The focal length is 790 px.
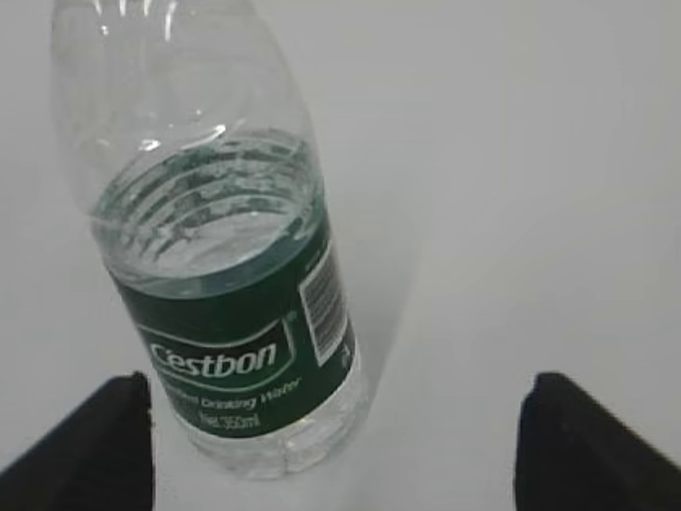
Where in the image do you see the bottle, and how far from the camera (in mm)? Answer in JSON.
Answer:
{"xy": [219, 252], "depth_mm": 180}

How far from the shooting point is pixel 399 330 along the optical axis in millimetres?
276

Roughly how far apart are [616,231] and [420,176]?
86 millimetres

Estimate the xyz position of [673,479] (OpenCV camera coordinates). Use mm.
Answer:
(35, 24, 86)

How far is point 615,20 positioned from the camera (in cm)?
40.9

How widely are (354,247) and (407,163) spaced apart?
58 mm

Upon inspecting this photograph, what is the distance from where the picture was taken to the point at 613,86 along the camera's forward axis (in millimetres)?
364

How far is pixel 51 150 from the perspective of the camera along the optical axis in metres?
0.410

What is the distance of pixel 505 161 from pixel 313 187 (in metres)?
0.164

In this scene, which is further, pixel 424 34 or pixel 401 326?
pixel 424 34

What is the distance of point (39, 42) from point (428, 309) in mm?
366

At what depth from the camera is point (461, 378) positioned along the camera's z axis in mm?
256

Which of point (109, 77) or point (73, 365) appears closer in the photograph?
point (109, 77)

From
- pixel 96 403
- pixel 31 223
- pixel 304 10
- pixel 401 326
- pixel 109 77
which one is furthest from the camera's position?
pixel 304 10

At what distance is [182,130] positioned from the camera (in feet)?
0.581

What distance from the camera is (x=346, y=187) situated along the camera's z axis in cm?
34.3

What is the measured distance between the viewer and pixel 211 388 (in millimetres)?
202

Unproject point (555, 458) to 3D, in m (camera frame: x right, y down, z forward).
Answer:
(0.026, 0.025, 0.099)
